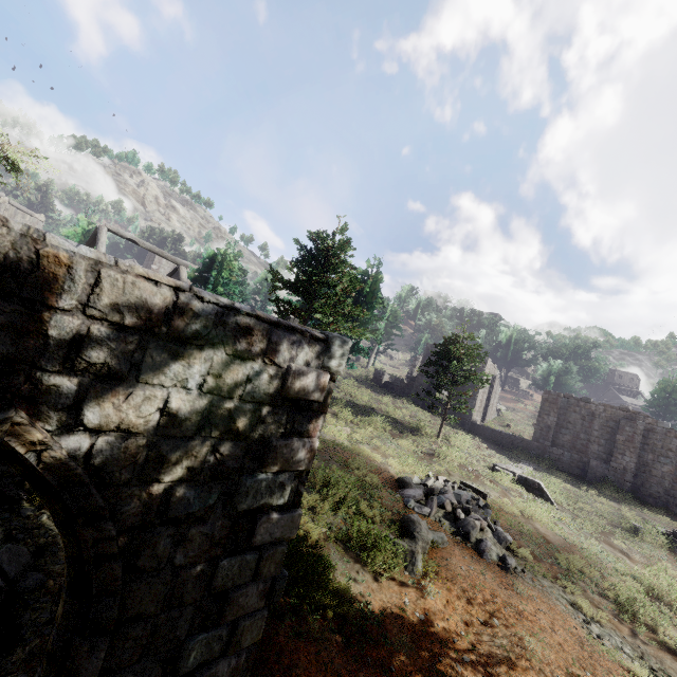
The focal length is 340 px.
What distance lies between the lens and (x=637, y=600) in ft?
35.7

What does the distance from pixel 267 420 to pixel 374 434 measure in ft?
51.8

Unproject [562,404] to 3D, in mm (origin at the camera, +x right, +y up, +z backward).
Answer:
(17876, -5283, -27047)

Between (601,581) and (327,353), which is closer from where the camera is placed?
(327,353)

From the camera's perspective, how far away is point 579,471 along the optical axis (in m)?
25.4

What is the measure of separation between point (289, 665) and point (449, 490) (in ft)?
34.1

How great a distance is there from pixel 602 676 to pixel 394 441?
12305 millimetres

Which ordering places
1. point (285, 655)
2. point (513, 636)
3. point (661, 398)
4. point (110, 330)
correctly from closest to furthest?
point (110, 330) → point (285, 655) → point (513, 636) → point (661, 398)

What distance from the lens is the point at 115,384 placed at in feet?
8.63

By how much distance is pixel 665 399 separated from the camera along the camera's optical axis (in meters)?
42.2

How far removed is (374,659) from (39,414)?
21.1 ft

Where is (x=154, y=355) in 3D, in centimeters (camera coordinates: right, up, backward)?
(-152, -14, -280)

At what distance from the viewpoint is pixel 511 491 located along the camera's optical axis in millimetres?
17016

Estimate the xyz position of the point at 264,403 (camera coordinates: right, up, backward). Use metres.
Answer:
(-0.79, -0.70, -3.66)

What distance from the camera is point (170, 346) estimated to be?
288 centimetres

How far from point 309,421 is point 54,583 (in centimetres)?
508

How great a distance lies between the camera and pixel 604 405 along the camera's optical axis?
25406 millimetres

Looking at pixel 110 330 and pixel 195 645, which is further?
pixel 195 645

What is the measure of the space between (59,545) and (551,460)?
28740mm

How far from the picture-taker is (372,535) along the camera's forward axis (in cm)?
818

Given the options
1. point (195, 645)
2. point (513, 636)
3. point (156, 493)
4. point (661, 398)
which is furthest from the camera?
point (661, 398)

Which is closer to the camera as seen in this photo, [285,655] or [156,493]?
[156,493]

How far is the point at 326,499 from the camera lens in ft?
32.0
